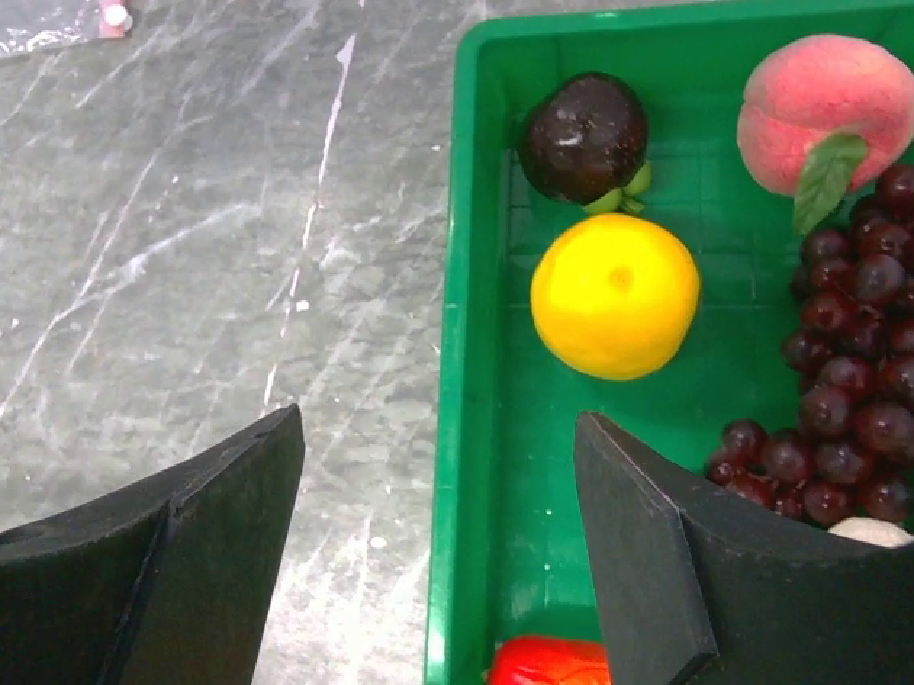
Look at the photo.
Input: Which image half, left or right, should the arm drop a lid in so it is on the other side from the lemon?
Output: left
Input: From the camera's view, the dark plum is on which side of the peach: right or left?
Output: left
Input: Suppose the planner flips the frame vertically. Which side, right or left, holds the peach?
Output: right
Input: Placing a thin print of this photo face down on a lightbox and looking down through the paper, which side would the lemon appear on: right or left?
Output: left
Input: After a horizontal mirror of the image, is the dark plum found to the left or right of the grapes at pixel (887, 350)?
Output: right
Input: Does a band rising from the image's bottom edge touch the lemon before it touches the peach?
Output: yes
